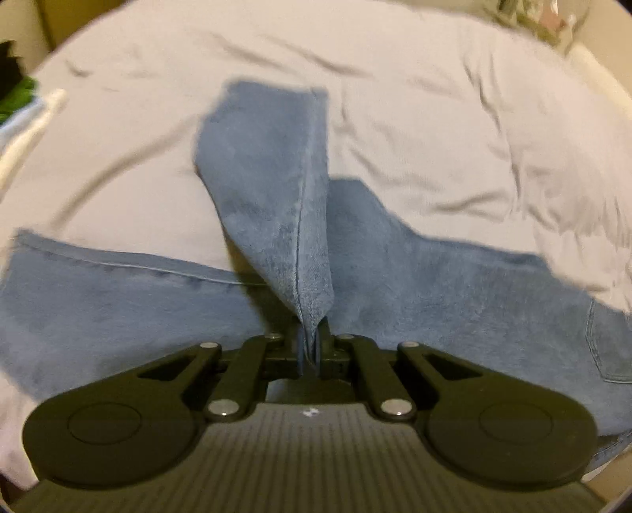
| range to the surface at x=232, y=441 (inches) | 2 |
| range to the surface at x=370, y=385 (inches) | 3 |
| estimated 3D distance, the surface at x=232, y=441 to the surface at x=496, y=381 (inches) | 3 |
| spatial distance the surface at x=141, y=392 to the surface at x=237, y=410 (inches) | 1 |
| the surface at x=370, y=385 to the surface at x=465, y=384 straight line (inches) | 1 |
